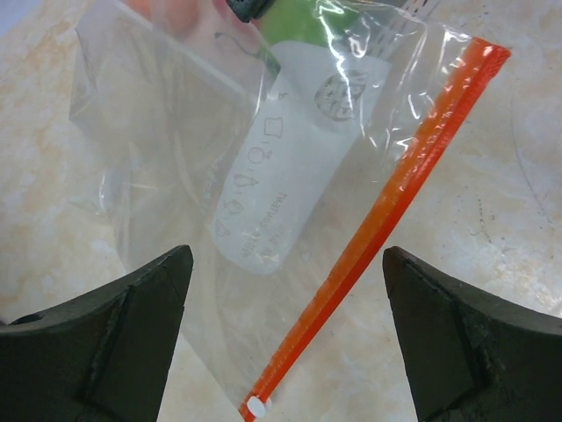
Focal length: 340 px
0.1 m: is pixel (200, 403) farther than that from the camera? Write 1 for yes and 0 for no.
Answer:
1
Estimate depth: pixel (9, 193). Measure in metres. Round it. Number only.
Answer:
0.39
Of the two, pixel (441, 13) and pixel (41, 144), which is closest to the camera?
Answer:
pixel (441, 13)
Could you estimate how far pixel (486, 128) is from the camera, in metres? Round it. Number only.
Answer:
0.26
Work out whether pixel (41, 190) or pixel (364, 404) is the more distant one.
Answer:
pixel (41, 190)
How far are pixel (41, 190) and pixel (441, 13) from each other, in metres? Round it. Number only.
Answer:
0.44
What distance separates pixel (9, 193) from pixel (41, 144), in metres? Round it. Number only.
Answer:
0.07
